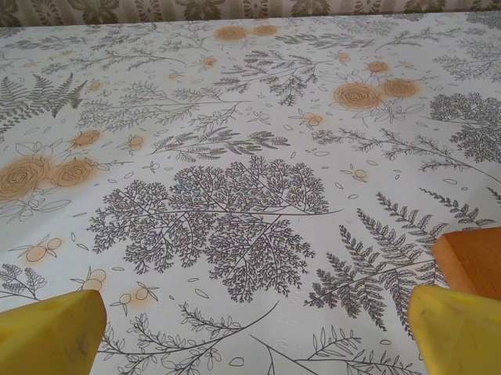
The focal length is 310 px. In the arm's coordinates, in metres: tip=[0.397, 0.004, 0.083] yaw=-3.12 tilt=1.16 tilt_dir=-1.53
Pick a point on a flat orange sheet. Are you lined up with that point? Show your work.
Flat orange sheet: pixel (473, 262)
Spot straight below the gripper: (264, 357)
Gap right in the picture ≈ 0.108 m
Gap up in the picture ≈ 0.036 m
Picture right, in the arm's axes = (cos(yaw), sin(yaw)) = (cos(-3.12), sin(-3.12)) = (-1.000, -0.022)
Picture up, in the arm's axes = (-sin(yaw), cos(yaw)) = (0.022, -1.000)
Move = gap right × picture right + gap up × picture up = 0.108 × (-1.000, -0.022) + 0.036 × (0.022, -1.000) = (-0.107, -0.038) m
Target = tip + move = (0.397, 0.004) + (-0.107, -0.038) = (0.290, -0.034) m
Length of the move = √((-0.107)² + (-0.038)²) = 0.114 m
Lined up (within 0.02 m)? 0.114 ≥ 0.02, so no
